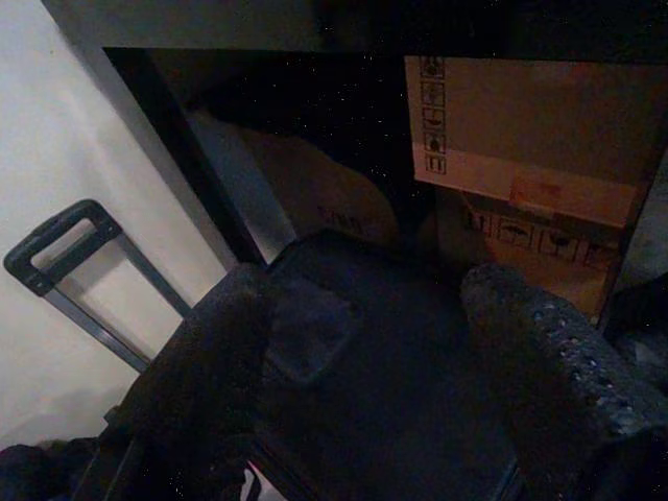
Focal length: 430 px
Input: What's the z-distance of the black suitcase @ (386, 397) from the camera? No need to be exact. Don't use digits.
Output: Fifty-three centimetres.
Input: More than 3.6 centimetres between the camera and the spot at (522, 427)?
Output: Yes.
Input: Is the spot at (201, 388) or the spot at (25, 334) the nearer one?
Output: The spot at (201, 388).
Input: The spot at (195, 218) or the spot at (125, 118): which one is nearer the camera?
Output: The spot at (125, 118).
Input: Find the distance between the spot at (284, 383) and the camera. No need to be exact. Don't use digits.
Output: Fifty-eight centimetres.
Input: How far off is the spot at (198, 346) from whoever took this picture? No need to be exact. Don't use digits.
Output: Seven centimetres.
Input: Estimate the real-world distance between the spot at (125, 118) and the black suitcase @ (386, 397). No need to be exact. Don't use digits.
Output: Fifty-six centimetres.
Input: what is distance between the spot at (195, 218) and the spot at (25, 334)
No need to be exact. Don't use digits.
Output: Thirty-two centimetres.
